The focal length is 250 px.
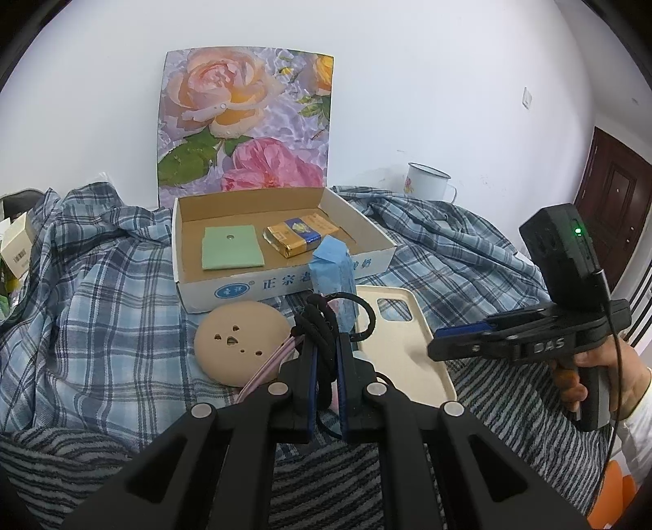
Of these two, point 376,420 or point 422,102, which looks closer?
point 376,420

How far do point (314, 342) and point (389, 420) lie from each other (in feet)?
0.176

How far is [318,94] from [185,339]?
0.424 metres

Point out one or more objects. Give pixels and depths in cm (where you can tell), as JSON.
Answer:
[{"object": "plaid sheet", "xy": [93, 310]}, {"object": "rose-print board", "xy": [244, 126], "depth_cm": 33.7}]

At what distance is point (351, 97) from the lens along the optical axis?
42.5 cm

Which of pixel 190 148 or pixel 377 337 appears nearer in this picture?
pixel 377 337

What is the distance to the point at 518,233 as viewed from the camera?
1197 mm

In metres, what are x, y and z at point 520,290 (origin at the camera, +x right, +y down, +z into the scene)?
(0.317, 0.025, 0.317)

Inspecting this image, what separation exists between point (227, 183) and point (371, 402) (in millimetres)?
391

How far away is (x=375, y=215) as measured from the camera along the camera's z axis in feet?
1.370

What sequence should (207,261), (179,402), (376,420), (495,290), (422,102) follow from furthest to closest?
1. (422,102)
2. (495,290)
3. (207,261)
4. (179,402)
5. (376,420)

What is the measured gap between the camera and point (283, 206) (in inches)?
15.05

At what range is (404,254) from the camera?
351 mm

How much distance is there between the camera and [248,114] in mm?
330

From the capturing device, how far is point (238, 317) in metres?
0.196

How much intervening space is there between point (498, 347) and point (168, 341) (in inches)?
10.12

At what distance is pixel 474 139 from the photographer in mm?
631

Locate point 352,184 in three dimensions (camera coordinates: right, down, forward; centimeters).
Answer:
(6.2, -21.5, 56.6)
